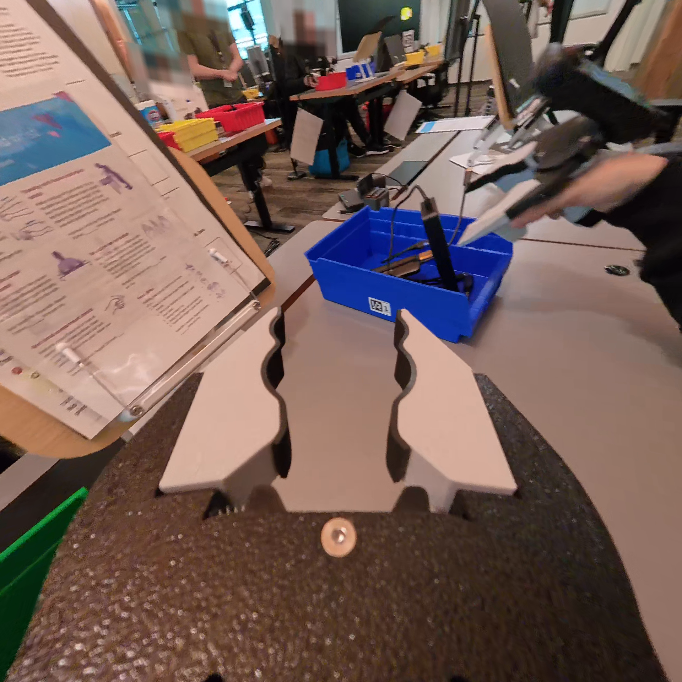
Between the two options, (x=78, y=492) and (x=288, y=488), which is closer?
(x=78, y=492)

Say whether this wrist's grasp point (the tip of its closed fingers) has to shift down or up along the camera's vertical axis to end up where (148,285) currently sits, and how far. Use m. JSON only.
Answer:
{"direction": "up", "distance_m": 0.051}

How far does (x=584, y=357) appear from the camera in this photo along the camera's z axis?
1.282 ft

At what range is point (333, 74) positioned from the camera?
2732mm

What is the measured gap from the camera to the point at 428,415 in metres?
0.078

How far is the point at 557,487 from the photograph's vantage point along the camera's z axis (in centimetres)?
6.2

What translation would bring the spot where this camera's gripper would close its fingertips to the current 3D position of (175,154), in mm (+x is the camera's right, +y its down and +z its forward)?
(-212, -225, 215)

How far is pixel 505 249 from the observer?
19.32 inches

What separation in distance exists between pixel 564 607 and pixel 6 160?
18.08 inches

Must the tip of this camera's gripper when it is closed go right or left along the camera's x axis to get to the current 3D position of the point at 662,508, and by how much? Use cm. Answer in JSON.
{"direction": "right", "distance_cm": 30.1}

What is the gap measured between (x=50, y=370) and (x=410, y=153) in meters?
1.321

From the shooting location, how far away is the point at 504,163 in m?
0.373

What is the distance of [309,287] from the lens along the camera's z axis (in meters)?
0.604

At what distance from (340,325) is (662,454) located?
0.422 meters

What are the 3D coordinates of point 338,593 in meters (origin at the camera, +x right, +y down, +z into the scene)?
(0.000, 0.039, 0.044)

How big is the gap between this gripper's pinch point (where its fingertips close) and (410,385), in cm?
7.3

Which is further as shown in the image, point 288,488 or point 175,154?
point 175,154

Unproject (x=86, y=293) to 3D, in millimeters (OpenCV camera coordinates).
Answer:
(-264, -49, 297)

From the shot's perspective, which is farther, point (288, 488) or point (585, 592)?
point (288, 488)

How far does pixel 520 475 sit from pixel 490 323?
44.7 cm

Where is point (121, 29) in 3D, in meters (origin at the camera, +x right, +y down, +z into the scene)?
(-3.616, -5.139, 4.717)

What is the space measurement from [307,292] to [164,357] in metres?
0.316

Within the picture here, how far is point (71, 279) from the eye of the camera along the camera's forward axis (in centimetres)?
28.9

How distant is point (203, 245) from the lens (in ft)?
1.247

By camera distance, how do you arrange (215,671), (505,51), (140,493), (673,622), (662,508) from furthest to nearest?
1. (505,51)
2. (662,508)
3. (673,622)
4. (140,493)
5. (215,671)

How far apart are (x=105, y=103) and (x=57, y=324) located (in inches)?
10.02

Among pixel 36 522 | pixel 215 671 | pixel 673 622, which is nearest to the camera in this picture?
pixel 215 671
